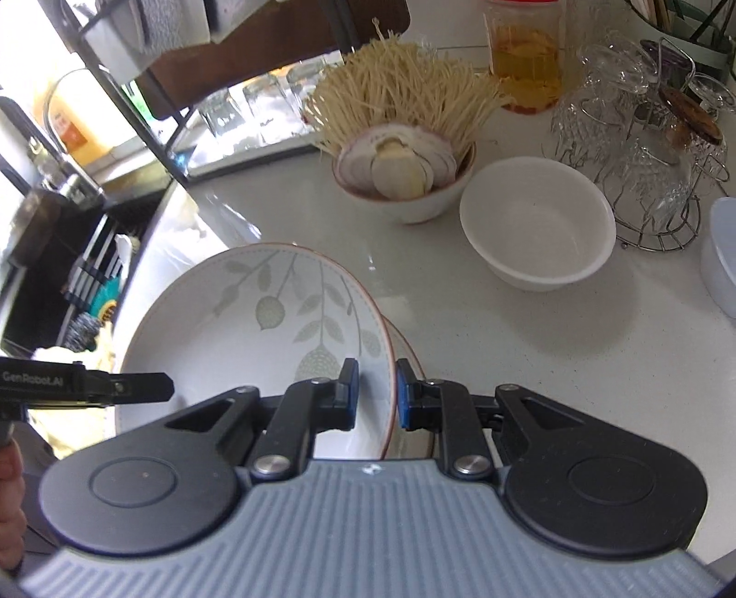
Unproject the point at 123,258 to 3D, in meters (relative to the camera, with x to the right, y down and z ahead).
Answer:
(-0.452, -0.050, 0.496)

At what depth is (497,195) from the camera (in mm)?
262

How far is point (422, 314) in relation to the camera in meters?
0.26

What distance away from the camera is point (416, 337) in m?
0.25

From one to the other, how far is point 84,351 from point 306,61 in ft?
1.90

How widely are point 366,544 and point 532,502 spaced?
0.03m

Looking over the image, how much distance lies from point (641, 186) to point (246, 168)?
17.04 inches

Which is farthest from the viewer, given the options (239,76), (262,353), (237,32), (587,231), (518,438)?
(239,76)

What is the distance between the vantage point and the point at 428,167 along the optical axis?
0.22 metres

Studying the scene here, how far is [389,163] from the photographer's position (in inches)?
8.53

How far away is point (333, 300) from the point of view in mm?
175

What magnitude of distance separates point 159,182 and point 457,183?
1.644 feet

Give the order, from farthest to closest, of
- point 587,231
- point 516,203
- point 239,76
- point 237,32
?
point 239,76 → point 237,32 → point 516,203 → point 587,231

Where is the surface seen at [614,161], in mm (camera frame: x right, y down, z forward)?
(184, -95, 202)

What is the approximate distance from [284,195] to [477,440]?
349 millimetres

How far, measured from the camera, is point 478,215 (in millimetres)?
254

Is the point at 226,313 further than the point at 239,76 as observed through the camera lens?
No

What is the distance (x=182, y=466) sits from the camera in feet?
0.16

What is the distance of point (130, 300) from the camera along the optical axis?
1.168 feet

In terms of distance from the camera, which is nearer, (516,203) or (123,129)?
(516,203)

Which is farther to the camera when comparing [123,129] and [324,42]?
[123,129]

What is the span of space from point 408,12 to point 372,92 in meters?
0.17

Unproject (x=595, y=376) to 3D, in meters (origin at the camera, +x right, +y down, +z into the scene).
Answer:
(0.158, 0.064, 0.201)
